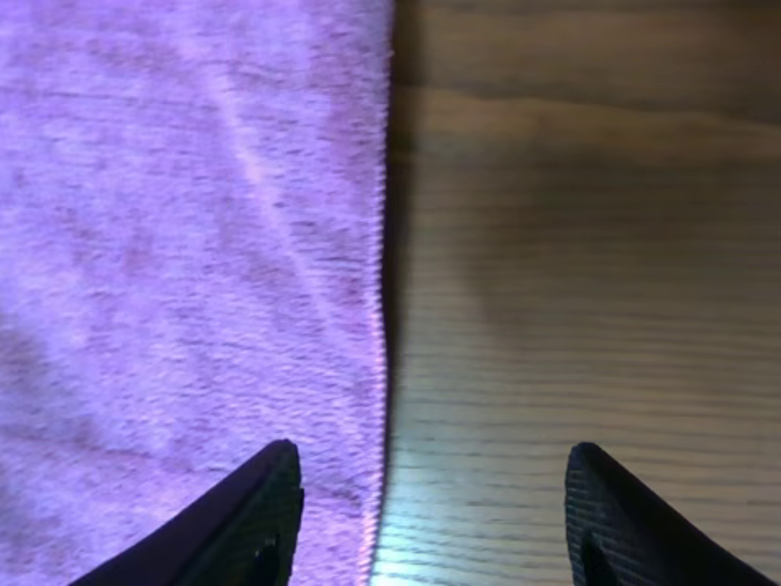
How far in the gripper's pointing direction does the cloth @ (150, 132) lie beyond the fingertips?
About 104 millimetres, forward only.

I'm aiming for the cloth: left or right from here?
Going by the photo, left.

